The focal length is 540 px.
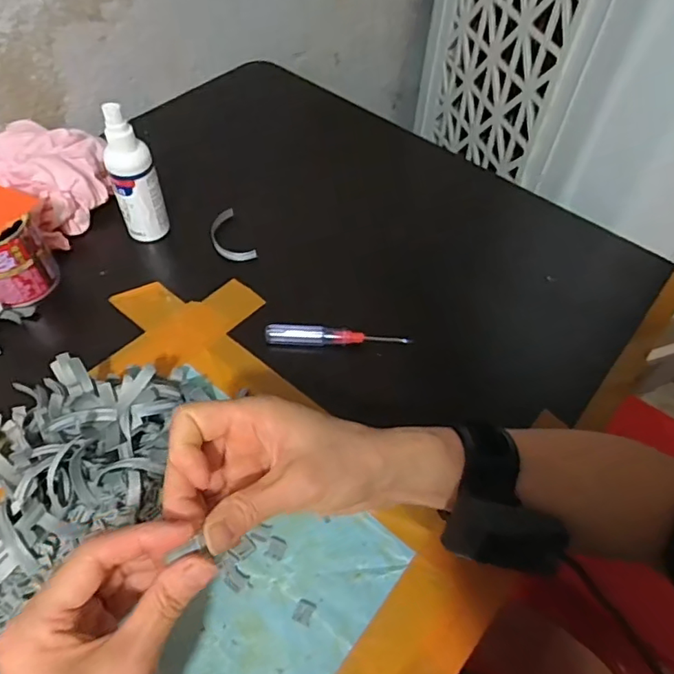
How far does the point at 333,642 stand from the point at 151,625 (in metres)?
0.129

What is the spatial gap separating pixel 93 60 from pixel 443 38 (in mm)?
546

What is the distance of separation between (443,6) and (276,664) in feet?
2.969

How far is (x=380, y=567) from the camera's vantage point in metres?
0.357

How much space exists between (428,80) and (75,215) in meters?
0.683

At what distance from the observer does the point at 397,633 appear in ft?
1.094

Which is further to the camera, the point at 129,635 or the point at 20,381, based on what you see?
the point at 20,381

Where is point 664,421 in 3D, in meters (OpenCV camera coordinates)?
(0.429, 0.110, 0.713)

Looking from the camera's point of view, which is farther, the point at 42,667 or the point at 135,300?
the point at 135,300

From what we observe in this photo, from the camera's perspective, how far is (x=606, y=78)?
589 millimetres

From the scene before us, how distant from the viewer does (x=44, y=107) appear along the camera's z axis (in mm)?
562

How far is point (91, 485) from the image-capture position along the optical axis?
372mm

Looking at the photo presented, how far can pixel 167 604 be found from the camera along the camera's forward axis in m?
0.251

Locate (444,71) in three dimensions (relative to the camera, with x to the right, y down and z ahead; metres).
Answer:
(0.176, -0.432, 0.887)

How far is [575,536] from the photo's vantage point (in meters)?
0.367

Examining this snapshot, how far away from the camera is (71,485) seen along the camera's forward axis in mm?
363

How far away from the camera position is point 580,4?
58.5 centimetres

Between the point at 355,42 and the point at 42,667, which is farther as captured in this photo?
the point at 355,42

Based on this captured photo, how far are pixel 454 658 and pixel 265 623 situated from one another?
117 millimetres

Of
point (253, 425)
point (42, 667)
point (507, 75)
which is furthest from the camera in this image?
point (507, 75)

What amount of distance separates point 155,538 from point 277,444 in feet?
0.248

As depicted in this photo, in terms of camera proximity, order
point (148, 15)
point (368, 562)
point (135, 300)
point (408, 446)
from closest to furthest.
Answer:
point (408, 446) → point (368, 562) → point (135, 300) → point (148, 15)

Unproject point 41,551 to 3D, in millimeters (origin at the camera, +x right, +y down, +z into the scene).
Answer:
(-187, 135, 344)
